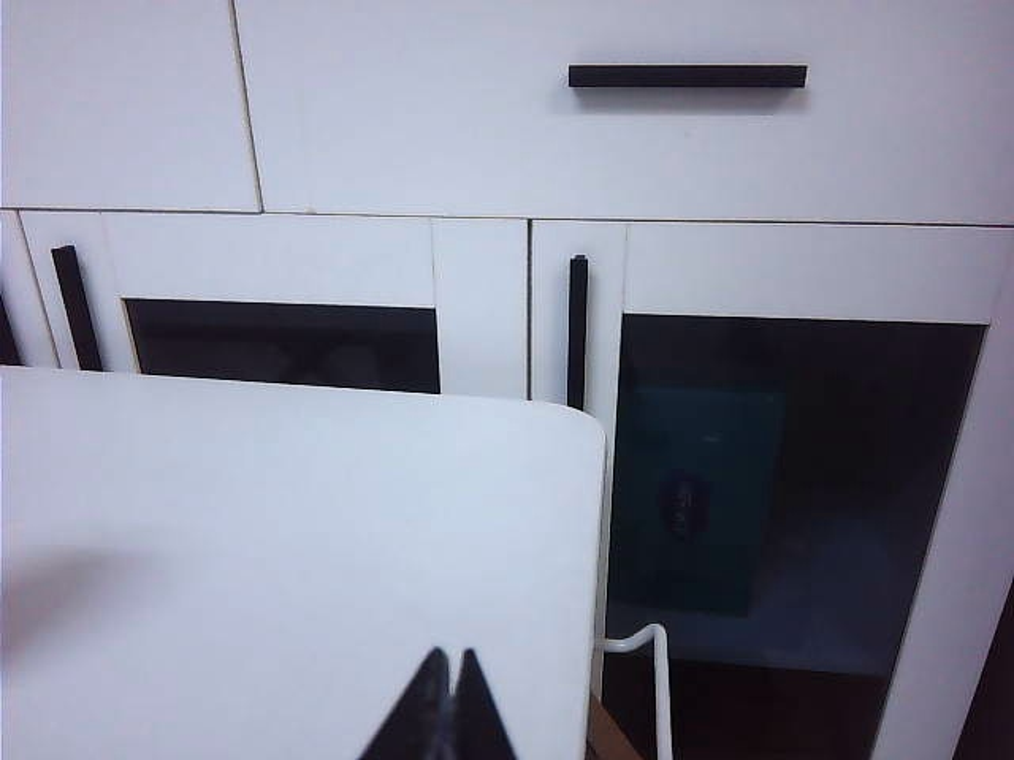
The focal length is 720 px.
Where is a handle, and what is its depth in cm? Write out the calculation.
Pixel: (587, 75)
Edges: (569, 76), (805, 76)
Span in pixels = 805 - 569 = 236 px
True span: about 14.8 cm
Distance from the camera = focal length * true span / span in pixels = 720 * 14.8 / 236 = 45.2 cm
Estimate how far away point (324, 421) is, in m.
0.479
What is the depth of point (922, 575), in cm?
60.3
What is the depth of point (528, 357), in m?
0.567
